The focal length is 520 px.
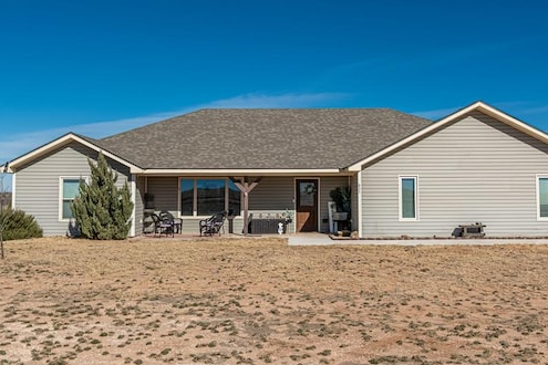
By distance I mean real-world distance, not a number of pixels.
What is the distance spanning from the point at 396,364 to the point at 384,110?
73.6 feet

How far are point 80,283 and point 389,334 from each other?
666 centimetres

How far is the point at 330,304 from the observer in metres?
8.84

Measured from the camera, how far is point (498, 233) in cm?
1813

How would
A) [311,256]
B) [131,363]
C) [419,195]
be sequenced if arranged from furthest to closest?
[419,195] → [311,256] → [131,363]

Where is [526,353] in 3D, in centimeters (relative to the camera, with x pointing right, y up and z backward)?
(305, -207, -617)

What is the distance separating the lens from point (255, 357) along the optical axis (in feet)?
20.3

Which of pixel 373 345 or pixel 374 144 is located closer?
pixel 373 345

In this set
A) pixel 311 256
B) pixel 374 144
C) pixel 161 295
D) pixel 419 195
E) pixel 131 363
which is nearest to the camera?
pixel 131 363

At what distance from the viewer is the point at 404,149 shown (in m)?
18.3

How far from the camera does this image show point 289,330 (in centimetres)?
734

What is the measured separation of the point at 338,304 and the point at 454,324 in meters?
2.03

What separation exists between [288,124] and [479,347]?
1926cm

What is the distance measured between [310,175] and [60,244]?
368 inches

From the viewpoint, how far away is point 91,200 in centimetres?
1881

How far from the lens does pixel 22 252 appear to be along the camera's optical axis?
15323 millimetres

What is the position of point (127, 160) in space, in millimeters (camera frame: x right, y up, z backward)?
(-5446, 815, -19524)

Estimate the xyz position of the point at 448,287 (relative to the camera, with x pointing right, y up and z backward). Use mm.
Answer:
(3480, -2079, -10177)

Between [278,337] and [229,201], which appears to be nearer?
[278,337]

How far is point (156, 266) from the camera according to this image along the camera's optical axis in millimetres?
12954

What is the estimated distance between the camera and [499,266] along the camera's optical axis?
1247 cm

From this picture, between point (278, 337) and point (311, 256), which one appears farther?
point (311, 256)

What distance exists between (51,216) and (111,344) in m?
14.7
